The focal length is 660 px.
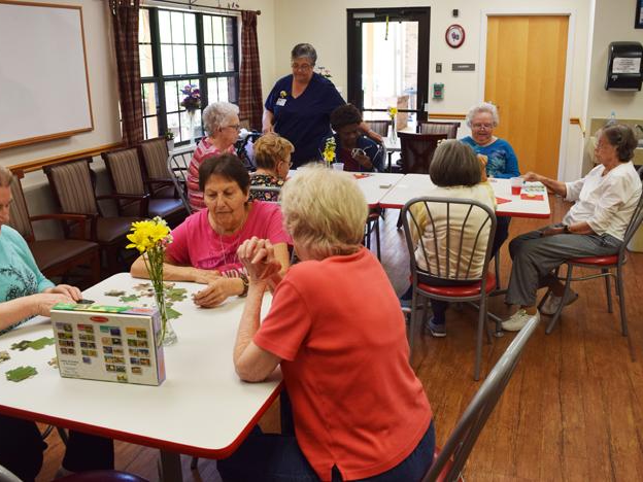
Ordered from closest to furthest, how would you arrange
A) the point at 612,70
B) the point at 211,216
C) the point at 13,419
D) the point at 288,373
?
the point at 288,373 < the point at 13,419 < the point at 211,216 < the point at 612,70

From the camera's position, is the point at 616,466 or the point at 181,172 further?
the point at 181,172

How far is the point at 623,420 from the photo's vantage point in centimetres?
287

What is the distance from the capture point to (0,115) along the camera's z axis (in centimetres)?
423

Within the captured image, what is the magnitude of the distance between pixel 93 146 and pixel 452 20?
442cm

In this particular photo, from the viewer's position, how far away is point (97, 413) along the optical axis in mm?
1518

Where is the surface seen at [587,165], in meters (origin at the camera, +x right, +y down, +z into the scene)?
(2.44, -0.69, 6.13)

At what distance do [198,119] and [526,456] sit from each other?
197 inches

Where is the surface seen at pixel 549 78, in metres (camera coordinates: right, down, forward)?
(2.56, -1.82, 7.50)

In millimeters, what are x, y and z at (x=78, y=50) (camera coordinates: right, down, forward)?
(-1797, -1408, 4873)

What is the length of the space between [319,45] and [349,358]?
23.1 ft

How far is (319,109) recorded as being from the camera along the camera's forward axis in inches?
194

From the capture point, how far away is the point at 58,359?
1.68 meters

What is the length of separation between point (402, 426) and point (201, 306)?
2.73 ft

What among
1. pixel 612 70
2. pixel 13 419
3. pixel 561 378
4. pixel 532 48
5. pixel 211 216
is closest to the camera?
pixel 13 419

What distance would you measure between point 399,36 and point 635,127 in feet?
10.2

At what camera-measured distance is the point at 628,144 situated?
3.54 metres

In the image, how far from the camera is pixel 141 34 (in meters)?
5.79

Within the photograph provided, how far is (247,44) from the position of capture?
7.23 meters

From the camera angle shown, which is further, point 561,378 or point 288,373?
point 561,378

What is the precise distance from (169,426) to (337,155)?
3.63 meters

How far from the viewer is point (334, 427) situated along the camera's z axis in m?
1.54
